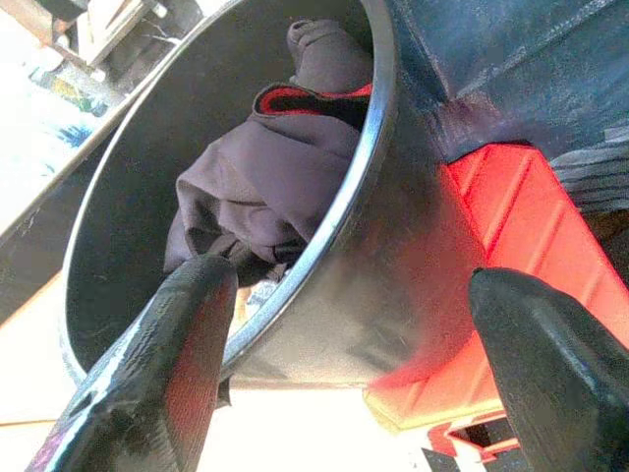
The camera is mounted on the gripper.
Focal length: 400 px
<question>From this vantage point, how far off is the spot at pixel (559, 448), in m? Leave out the unit.</question>
<answer>0.066</answer>
<question>Let me know whether the spot at pixel (234, 163) is farther from the camera than 0.1 meters.</question>
<answer>yes</answer>
<question>Can you measure the spot at pixel (279, 304) to the spot at pixel (397, 83), in m? Leave out the unit.</question>
<answer>0.095</answer>
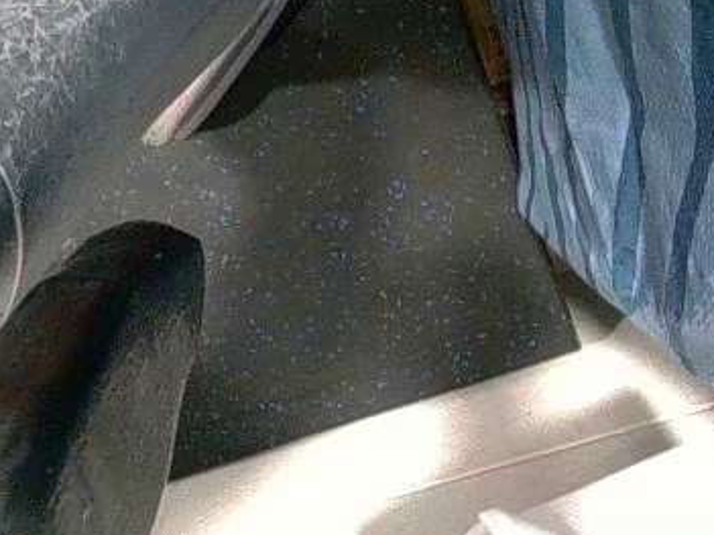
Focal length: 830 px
<question>From this vantage point, how far off is the spot at pixel (202, 452), in m? Leave out the unit.</question>
<answer>0.683</answer>
<question>Let me know whether the spot at pixel (379, 180) is farther from the camera than 1 meter.</question>
<answer>no</answer>
<question>Can you measure the spot at pixel (395, 167) to the spot at pixel (202, 452), in m? Leave out the unit.</question>
<answer>0.283</answer>
